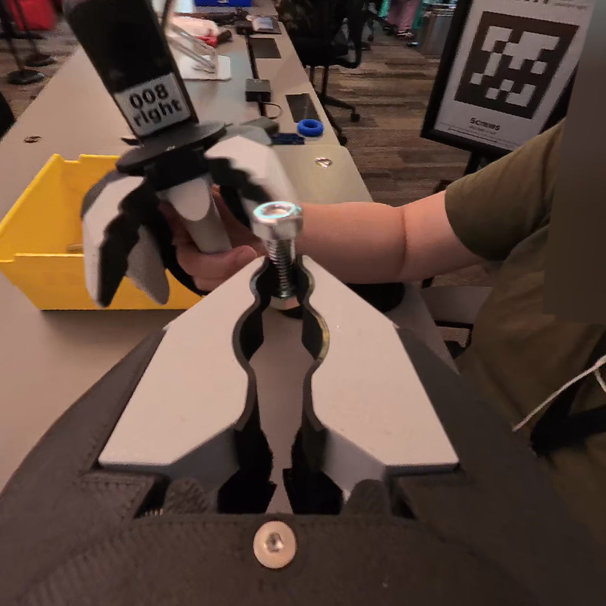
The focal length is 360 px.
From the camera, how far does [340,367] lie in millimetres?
85

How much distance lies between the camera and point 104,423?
70 millimetres

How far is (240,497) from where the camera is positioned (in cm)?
32.5

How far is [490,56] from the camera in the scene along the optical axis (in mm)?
671

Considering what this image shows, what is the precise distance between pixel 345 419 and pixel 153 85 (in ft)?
0.774

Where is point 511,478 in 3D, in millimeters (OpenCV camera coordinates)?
(35, 30, 64)

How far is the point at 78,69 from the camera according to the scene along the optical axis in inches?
41.32

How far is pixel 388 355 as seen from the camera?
3.48 inches

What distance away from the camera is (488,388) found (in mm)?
398

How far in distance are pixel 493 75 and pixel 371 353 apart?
2.686ft

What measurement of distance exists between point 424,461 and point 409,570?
2.0 centimetres

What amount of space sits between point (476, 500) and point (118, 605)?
5.3cm

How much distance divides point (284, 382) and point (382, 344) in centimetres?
32.6

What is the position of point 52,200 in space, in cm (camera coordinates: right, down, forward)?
(-34.0, -13.8, 47.0)

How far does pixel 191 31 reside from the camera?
1.347 m

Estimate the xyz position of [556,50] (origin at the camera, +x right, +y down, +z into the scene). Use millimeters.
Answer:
(425, -425, 620)

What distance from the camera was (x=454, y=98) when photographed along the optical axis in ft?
2.459
